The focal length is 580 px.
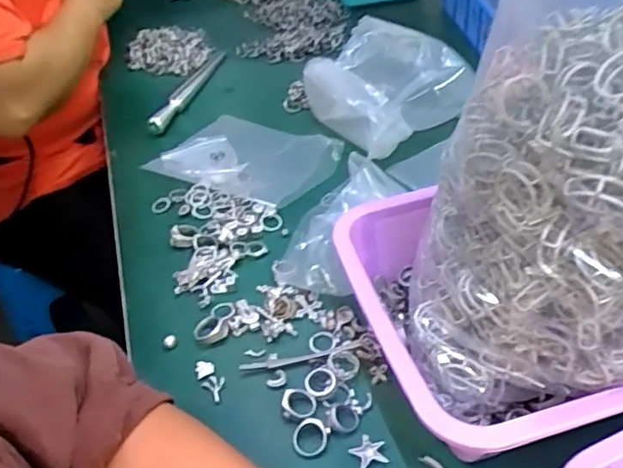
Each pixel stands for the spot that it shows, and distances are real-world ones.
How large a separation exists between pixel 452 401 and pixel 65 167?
26.83 inches

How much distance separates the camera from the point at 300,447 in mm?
398

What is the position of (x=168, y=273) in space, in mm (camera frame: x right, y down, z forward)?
(-131, 36, 534)

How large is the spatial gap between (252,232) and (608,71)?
37.3 centimetres

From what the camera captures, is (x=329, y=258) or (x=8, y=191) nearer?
(x=329, y=258)

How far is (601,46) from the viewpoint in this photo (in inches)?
10.36

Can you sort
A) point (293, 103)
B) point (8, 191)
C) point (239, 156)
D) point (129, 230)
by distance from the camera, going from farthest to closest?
point (8, 191) → point (293, 103) → point (239, 156) → point (129, 230)

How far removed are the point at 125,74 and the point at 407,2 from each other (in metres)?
0.477

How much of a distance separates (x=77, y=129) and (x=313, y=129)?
0.384 m

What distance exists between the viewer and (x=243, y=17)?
3.148 feet

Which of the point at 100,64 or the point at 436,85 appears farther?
the point at 100,64

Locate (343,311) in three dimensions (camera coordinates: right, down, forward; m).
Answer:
(0.026, 0.063, 0.481)

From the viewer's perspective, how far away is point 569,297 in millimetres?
297

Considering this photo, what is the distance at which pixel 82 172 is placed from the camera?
0.876 m

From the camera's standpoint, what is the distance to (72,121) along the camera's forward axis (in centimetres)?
84.1

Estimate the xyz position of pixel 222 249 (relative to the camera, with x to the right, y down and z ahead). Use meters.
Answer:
(-0.083, 0.014, 0.547)

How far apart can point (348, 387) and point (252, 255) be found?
16.9 cm

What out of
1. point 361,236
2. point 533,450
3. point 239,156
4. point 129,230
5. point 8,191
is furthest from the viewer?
point 8,191

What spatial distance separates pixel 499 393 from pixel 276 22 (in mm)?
737

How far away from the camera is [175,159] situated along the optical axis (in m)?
0.664

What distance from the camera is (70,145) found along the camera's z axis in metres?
0.841

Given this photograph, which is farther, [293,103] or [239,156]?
[293,103]

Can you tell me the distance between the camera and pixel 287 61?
2.761ft
